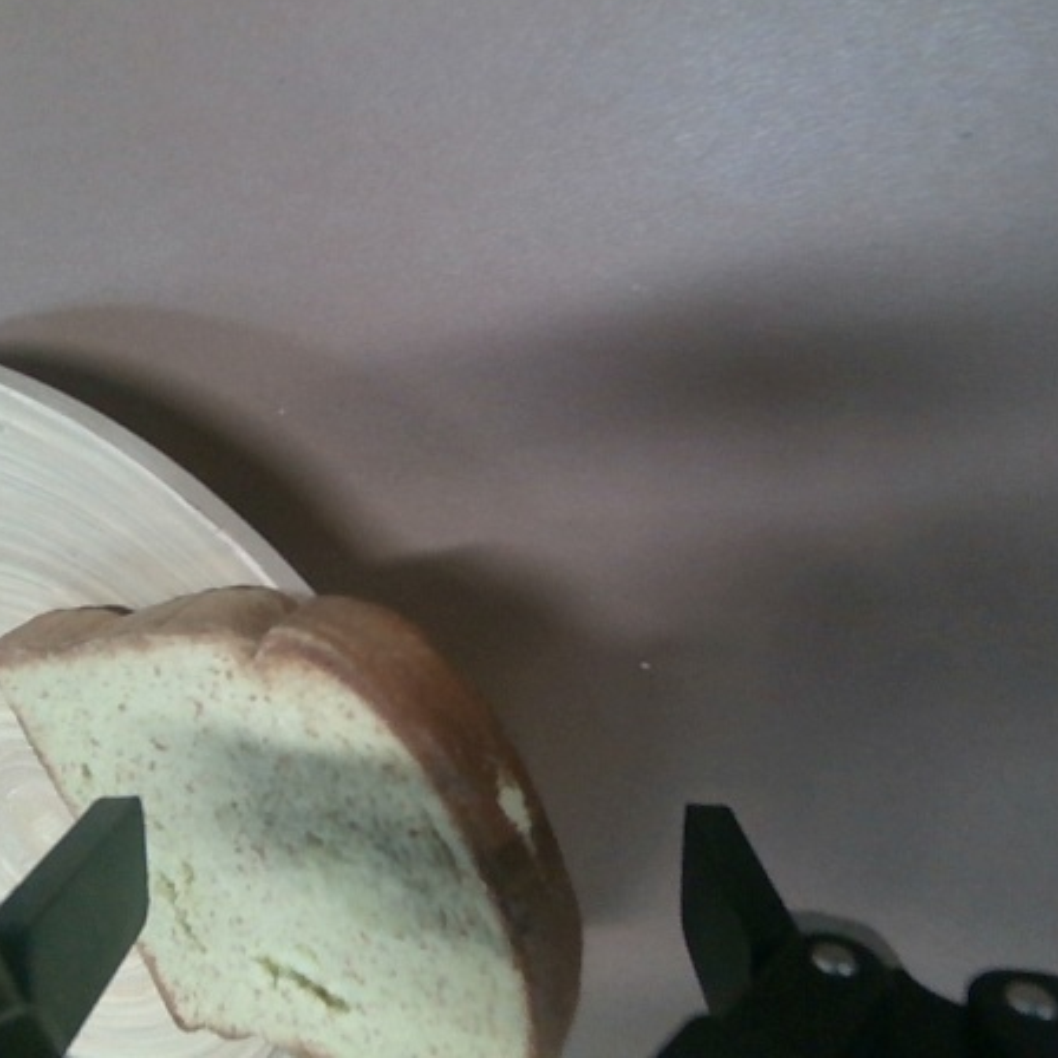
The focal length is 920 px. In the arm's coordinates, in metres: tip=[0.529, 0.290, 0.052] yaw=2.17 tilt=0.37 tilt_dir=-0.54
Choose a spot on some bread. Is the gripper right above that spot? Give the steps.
Bread: pixel (364, 898)
Spot straight below the gripper: (422, 827)
Error right in the image ~ -0.011 m
Error up in the image ~ -0.016 m
Image right, in the arm's axes = (cos(yaw), sin(yaw)) = (cos(2.17), sin(2.17)) = (-0.564, 0.826)
Image up, in the arm's axes = (-sin(yaw), cos(yaw)) = (-0.826, -0.564)
Move = error right * image right + error up * image up = -0.011 * (-0.564, 0.826) + (-0.016) * (-0.826, -0.564) = (0.019, 0.000) m
Target = tip + move = (0.529, 0.290) + (0.019, 0.000) = (0.548, 0.290) m
Length of the move = sqrt(0.019**2 + 0.000**2) = 0.019 m
Lined up (within 0.02 m)? 0.019 < 0.02, so yes
